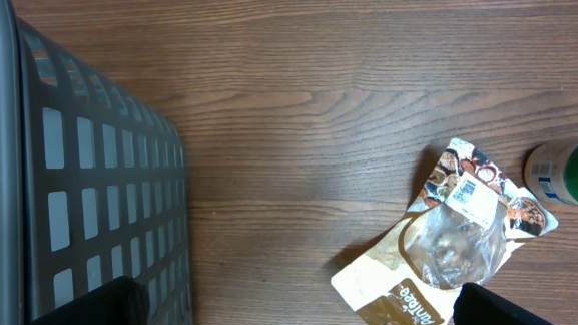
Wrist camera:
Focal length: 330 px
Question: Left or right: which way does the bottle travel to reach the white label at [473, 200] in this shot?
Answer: left

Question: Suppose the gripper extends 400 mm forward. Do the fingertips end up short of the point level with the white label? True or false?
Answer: false

